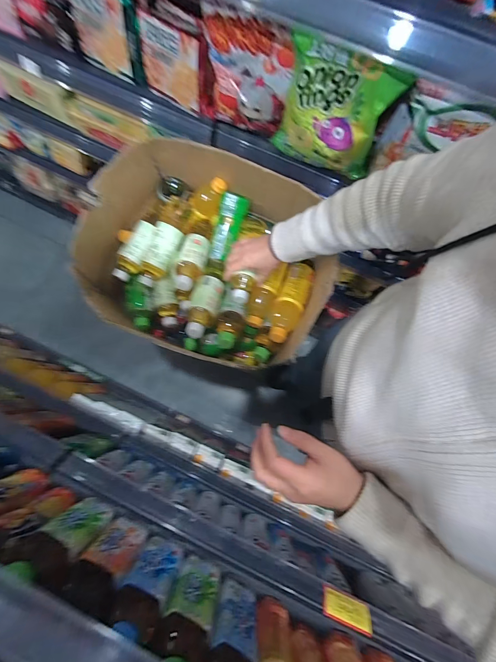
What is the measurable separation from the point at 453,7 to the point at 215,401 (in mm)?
1237

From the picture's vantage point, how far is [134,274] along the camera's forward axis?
68.9 centimetres

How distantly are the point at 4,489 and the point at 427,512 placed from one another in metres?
0.57

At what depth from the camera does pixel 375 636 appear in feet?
1.61

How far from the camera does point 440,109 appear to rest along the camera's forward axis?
1.252ft

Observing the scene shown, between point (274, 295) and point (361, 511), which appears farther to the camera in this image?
point (274, 295)

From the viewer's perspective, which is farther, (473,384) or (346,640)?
(346,640)

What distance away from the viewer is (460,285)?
0.22 meters

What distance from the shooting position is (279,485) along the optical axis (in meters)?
0.31

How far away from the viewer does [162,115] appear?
1.958 feet

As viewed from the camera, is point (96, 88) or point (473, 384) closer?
point (473, 384)

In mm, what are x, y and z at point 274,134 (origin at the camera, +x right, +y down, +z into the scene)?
(49, -370, 542)

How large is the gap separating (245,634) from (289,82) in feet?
2.64

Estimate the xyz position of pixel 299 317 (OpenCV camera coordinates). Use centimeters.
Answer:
(10.8, -2.8, 60.7)

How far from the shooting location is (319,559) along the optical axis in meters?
0.70

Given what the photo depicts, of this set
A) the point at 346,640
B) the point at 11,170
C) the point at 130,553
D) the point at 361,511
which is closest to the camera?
the point at 361,511

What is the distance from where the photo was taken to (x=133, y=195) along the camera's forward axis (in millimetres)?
680

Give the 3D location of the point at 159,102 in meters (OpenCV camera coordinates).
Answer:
(-0.181, -0.467, 0.587)

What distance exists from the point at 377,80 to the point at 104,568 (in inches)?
28.98

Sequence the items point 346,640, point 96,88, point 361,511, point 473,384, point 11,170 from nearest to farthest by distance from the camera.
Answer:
1. point 473,384
2. point 361,511
3. point 346,640
4. point 96,88
5. point 11,170

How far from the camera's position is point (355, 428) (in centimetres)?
33.8

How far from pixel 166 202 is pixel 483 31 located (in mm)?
598

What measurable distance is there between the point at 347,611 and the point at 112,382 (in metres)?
1.08
